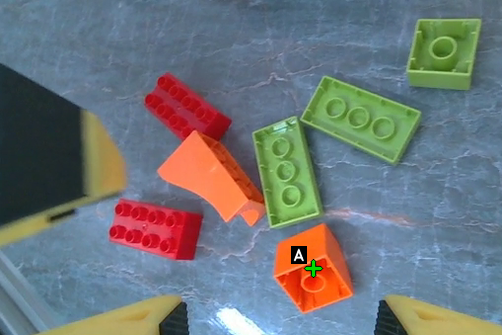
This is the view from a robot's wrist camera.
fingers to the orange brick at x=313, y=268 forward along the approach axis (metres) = 0.093
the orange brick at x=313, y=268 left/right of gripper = right
